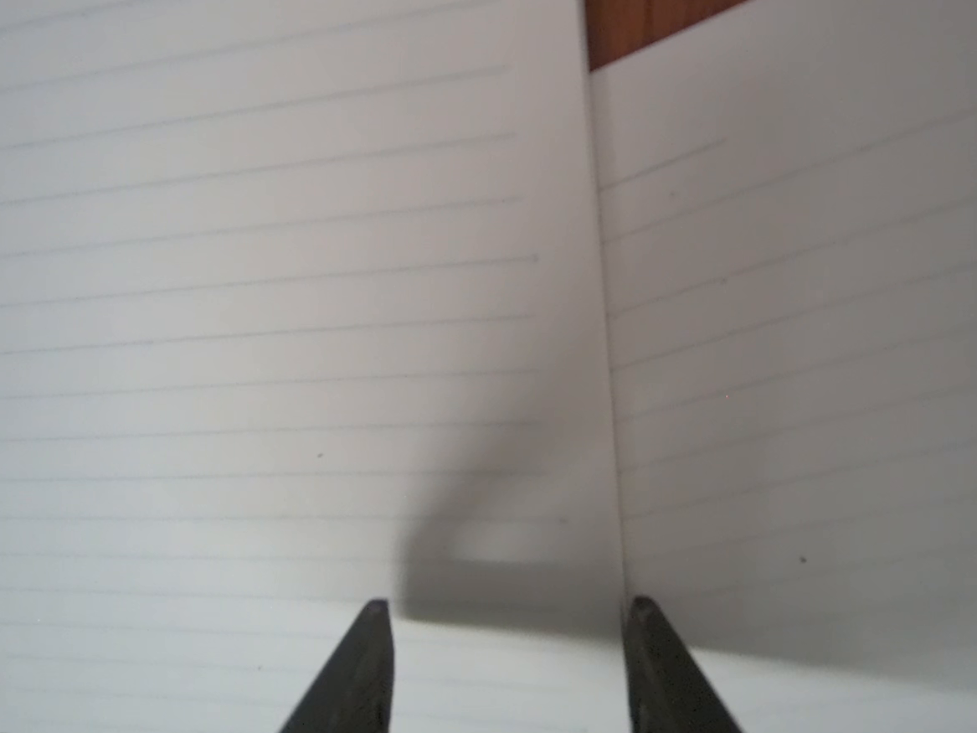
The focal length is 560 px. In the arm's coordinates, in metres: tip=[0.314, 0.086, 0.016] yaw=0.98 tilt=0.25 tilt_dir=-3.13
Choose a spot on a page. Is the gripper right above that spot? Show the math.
Page: pixel (974, 199)
Going straight down, the gripper lands at: (533, 615)
Gap right in the image: about 0.057 m
Gap up in the image: about 0.069 m
Image right, in the arm's axes = (cos(yaw), sin(yaw)) = (cos(0.98), sin(0.98)) = (0.557, 0.830)
Image up, in the arm's axes = (-sin(yaw), cos(yaw)) = (-0.830, 0.557)
Move = gap right * image right + gap up * image up = 0.057 * (0.557, 0.830) + 0.069 * (-0.830, 0.557) = (-0.026, 0.086) m
Target = tip + move = (0.314, 0.086) + (-0.026, 0.086) = (0.288, 0.172) m
Length of the move = sqrt((-0.026)^2 + 0.086^2) = 0.090 m
Lined up (within 0.02 m)? 0.090 >= 0.02, so no
